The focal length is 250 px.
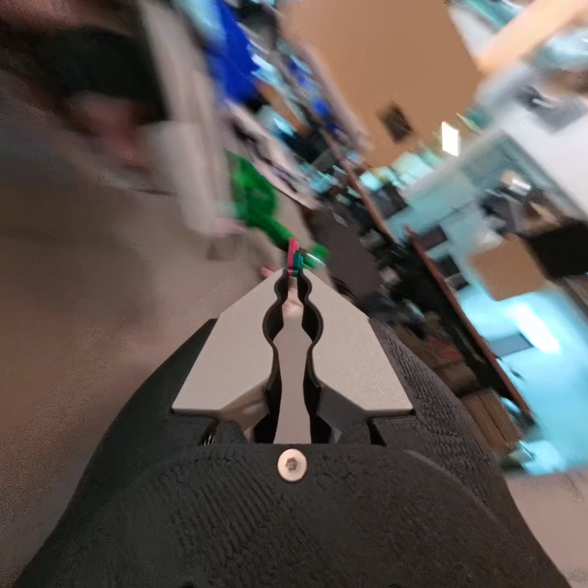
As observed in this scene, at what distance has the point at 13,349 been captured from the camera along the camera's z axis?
3.86 inches

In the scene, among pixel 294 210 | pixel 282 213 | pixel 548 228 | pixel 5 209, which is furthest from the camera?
pixel 548 228

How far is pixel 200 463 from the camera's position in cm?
5.0

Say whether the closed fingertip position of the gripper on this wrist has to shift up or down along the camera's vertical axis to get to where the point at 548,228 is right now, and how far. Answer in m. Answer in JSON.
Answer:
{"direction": "up", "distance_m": 0.286}

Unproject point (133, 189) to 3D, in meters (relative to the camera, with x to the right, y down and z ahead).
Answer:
(-0.122, -0.080, 0.188)

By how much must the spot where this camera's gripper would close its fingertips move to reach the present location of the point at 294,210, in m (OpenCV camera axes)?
(0.002, -0.142, 0.309)

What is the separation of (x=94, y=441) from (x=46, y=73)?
5.65 inches

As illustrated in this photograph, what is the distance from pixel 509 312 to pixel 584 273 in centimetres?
231.8

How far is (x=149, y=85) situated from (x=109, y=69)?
1.4cm

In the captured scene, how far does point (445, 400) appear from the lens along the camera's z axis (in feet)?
0.218

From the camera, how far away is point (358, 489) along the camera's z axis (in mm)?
47

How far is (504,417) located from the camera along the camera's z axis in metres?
2.390

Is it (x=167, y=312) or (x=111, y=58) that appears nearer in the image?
(x=111, y=58)

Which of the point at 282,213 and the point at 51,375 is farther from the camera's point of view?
the point at 282,213

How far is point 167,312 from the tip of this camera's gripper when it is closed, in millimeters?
85

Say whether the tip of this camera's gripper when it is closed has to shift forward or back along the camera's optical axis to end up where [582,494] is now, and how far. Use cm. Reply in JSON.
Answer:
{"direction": "forward", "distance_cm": 241.1}

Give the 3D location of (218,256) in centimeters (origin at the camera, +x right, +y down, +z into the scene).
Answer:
(-6.9, -3.5, 22.7)

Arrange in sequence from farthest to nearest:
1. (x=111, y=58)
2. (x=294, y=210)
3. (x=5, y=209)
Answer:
(x=294, y=210) > (x=5, y=209) > (x=111, y=58)

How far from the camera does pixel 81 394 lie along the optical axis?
10.7cm

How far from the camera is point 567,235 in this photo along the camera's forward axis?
1081mm

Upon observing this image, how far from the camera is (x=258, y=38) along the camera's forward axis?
0.582 meters

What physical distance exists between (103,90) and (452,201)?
4.263 meters

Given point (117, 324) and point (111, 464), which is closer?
point (111, 464)

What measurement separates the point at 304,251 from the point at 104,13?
0.208 m

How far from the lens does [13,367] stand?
0.096m

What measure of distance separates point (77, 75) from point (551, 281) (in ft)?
5.676

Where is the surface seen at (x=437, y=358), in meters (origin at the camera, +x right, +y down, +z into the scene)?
(2.012, 0.910, 3.467)
